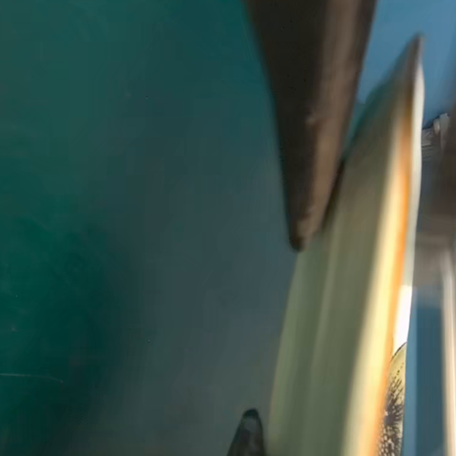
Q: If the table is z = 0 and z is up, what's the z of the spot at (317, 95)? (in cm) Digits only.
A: 17.5
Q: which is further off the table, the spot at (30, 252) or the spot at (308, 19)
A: spot at (308, 19)
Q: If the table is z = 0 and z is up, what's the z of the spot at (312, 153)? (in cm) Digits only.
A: 16.9
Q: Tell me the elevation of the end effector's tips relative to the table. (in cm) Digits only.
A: 14.5
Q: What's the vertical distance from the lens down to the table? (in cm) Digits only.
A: 20.7
